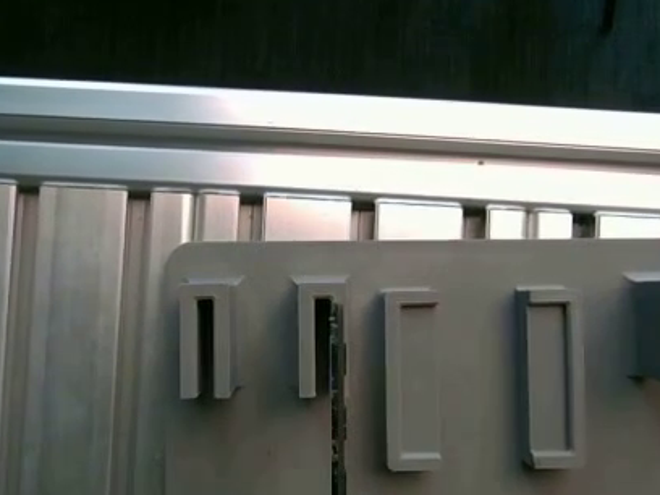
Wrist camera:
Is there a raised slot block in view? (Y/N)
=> Y
